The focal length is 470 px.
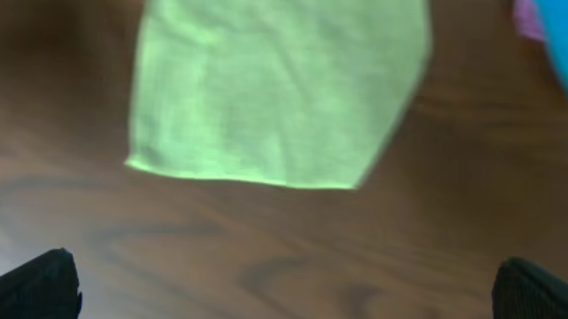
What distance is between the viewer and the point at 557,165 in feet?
1.60

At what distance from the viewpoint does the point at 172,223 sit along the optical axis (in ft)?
1.38

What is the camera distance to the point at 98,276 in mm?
403

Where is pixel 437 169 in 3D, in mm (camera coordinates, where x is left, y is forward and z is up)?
(-153, 467, -9)

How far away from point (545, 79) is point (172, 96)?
40.3 cm

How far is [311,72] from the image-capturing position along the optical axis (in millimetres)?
467

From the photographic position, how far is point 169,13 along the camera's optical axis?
45.9 cm

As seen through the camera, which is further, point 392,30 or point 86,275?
point 392,30

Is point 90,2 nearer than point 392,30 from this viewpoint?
Yes

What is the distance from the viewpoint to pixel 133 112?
0.44m

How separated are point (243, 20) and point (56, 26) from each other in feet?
0.60

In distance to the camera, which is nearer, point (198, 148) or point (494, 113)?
point (198, 148)

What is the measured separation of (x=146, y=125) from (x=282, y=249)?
17.1 cm

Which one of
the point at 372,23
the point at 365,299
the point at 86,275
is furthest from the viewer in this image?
the point at 372,23

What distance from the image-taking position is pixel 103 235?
411mm

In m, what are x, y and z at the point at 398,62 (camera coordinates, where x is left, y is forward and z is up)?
(-0.121, 0.484, 0.103)

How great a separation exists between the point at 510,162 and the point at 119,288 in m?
0.40

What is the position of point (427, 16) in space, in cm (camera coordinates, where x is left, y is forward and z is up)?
(-15.8, 50.1, 15.8)

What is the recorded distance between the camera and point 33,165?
1.360 ft

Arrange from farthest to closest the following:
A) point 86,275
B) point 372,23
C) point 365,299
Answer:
point 372,23
point 365,299
point 86,275

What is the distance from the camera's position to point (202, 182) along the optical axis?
43.2 centimetres

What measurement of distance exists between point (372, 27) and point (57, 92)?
0.32 meters
